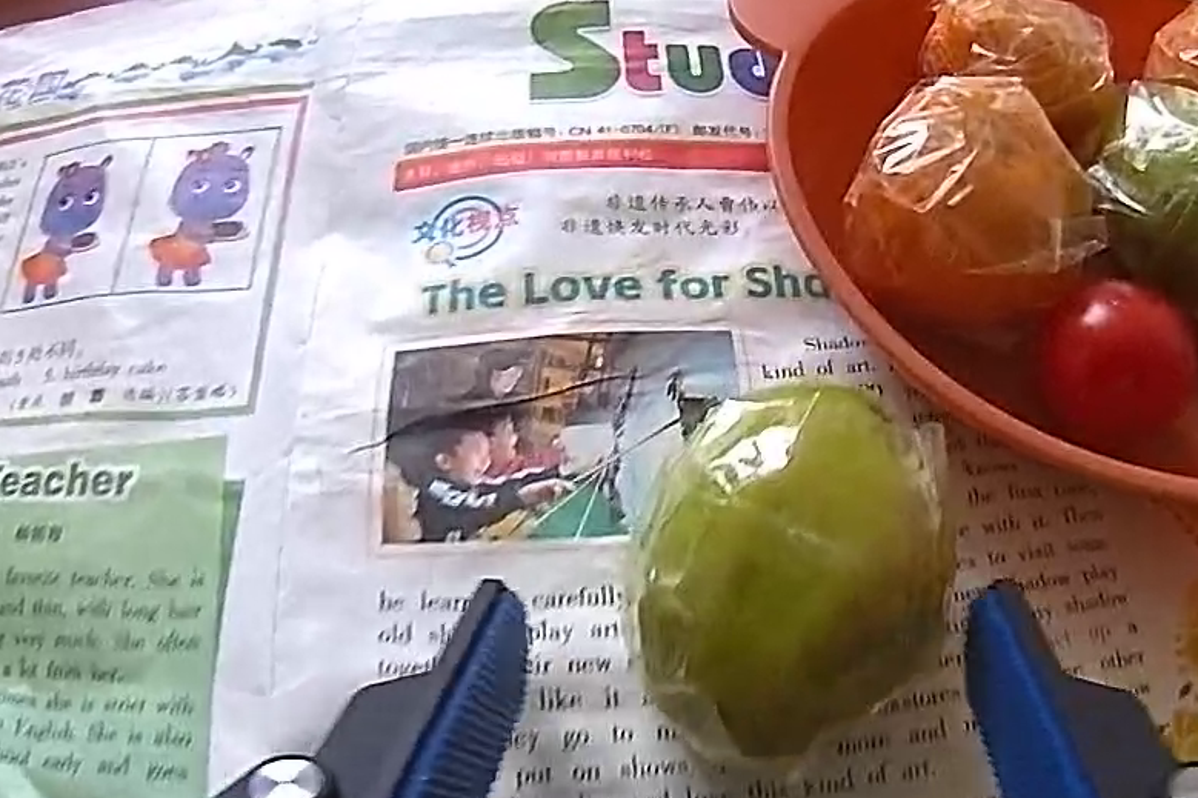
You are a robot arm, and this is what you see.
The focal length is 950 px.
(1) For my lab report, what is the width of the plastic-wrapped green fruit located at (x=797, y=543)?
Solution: Approx. 3.8 centimetres.
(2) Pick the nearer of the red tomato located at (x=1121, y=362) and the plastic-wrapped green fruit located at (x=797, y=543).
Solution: The plastic-wrapped green fruit.
